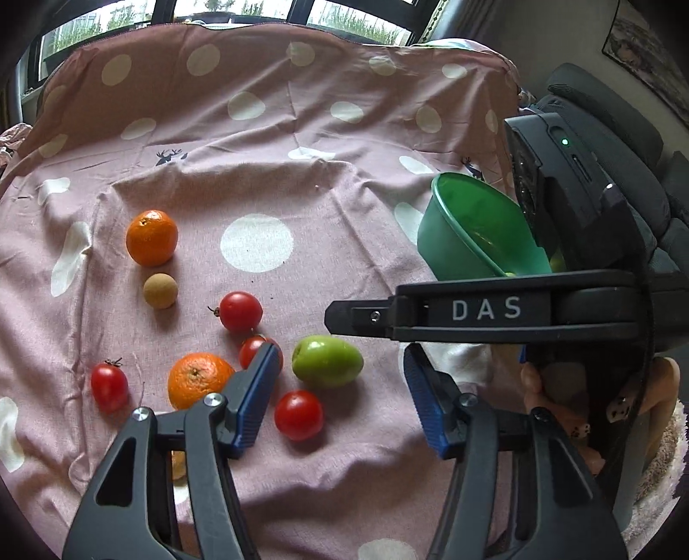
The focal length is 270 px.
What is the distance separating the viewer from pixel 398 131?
0.492 metres

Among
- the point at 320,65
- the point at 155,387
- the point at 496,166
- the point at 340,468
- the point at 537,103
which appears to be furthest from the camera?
the point at 537,103

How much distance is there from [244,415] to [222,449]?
0.050ft

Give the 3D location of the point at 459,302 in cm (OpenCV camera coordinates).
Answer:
(3.2, 0.6, 7.0)

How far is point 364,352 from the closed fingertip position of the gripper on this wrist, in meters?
0.064

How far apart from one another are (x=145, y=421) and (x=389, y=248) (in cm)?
21.5

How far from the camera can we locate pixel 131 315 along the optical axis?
0.149 metres

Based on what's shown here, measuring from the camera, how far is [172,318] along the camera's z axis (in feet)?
0.531

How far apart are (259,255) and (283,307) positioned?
5.6 centimetres

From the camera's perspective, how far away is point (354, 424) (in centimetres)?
15.2

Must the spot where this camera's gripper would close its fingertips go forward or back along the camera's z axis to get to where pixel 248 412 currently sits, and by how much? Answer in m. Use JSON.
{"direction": "back", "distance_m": 0.055}

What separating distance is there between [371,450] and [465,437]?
0.076 meters

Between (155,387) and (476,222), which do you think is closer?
(155,387)

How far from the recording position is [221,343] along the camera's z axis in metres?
0.165

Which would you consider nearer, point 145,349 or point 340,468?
point 340,468

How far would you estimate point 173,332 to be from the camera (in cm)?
15.7

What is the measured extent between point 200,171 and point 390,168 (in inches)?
11.44

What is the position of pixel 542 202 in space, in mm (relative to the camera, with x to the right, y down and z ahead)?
(86, -34, 88)

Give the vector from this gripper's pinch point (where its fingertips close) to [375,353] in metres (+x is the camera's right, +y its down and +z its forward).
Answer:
(0.023, 0.018, 0.060)

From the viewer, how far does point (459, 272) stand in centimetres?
19.9

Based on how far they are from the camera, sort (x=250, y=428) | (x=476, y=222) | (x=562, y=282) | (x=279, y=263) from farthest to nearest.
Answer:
(x=476, y=222) > (x=279, y=263) > (x=250, y=428) > (x=562, y=282)

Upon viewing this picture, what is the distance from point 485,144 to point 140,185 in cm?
69.0

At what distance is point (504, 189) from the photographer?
21.27 inches

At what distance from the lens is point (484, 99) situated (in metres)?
0.481

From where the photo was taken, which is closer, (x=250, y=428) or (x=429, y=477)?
(x=250, y=428)

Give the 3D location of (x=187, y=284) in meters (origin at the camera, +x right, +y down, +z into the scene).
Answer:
(-0.125, 0.002, 0.182)

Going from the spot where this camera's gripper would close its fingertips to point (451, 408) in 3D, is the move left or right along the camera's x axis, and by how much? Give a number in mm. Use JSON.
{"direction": "right", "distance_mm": 34}
